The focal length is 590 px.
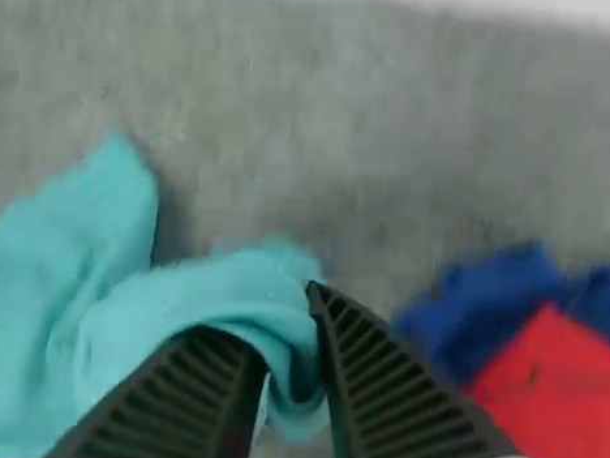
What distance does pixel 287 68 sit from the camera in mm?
321

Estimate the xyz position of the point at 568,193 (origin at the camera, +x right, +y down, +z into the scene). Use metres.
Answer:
(0.147, -0.019, 0.319)

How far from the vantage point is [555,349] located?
240 millimetres

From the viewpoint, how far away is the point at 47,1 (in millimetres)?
317

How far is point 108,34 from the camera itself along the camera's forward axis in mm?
316

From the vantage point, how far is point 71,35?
313mm

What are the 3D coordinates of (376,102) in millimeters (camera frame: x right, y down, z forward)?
(39, -70, 321)

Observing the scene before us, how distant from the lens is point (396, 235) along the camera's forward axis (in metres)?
0.303

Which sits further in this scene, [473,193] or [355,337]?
[473,193]

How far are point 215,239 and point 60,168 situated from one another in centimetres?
8.3

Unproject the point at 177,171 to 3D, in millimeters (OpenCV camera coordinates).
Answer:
(-64, -29, 300)

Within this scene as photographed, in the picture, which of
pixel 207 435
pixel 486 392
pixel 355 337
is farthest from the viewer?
pixel 486 392

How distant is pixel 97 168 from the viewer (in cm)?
28.8

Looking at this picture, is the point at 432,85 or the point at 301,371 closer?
the point at 301,371

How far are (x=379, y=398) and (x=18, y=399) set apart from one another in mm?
187

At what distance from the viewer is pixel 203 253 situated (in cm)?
29.1

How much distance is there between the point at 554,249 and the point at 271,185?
0.155 m

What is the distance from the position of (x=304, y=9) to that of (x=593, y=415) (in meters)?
0.251

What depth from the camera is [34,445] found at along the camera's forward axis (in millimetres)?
237

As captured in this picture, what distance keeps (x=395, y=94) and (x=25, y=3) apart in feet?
0.669

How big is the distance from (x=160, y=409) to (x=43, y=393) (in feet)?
0.554

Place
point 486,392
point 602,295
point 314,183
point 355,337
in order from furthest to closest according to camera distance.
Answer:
point 314,183, point 602,295, point 486,392, point 355,337

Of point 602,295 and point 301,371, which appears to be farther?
point 602,295
